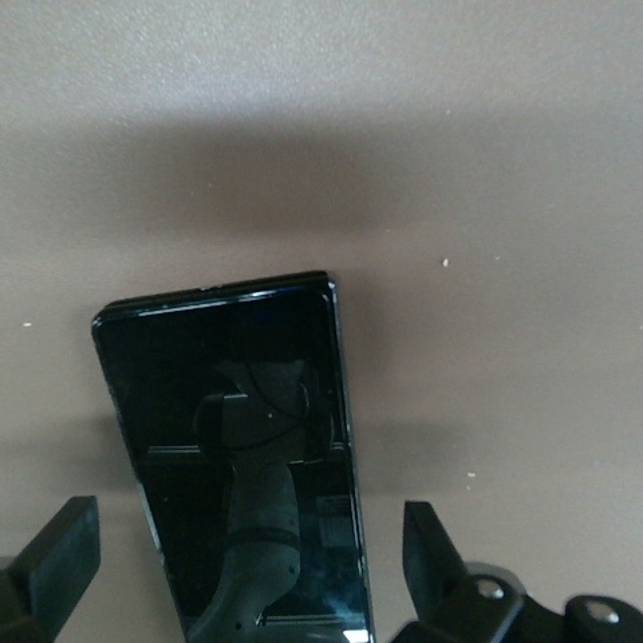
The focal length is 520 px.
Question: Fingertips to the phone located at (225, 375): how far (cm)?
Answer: 4.6 cm

